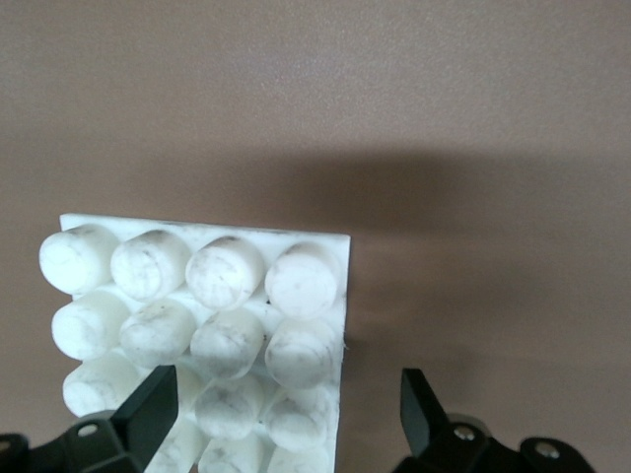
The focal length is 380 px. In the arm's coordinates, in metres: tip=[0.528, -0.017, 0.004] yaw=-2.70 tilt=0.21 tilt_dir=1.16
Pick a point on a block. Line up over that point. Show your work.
Block: at (238, 305)
Where the gripper would land: (292, 376)
Error right in the image: about -0.019 m
Error up in the image: about 0.037 m
Image right, in the arm's axes = (cos(yaw), sin(yaw)) = (cos(-2.70), sin(-2.70)) = (-0.904, -0.427)
Image up, in the arm's axes = (-sin(yaw), cos(yaw)) = (0.427, -0.904)
Move = error right * image right + error up * image up = -0.019 * (-0.904, -0.427) + 0.037 * (0.427, -0.904) = (0.033, -0.025) m
Goal = tip + move = (0.528, -0.017) + (0.033, -0.025) = (0.561, -0.042) m
Distance to move = sqrt(0.033^2 + (-0.025)^2) = 0.041 m
Lined up before moving (within 0.02 m)? 0.041 >= 0.02, so no
